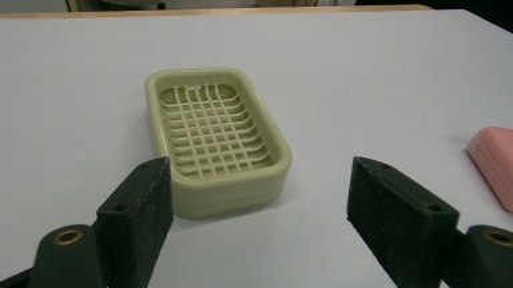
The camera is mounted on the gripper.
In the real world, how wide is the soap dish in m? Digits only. 0.085
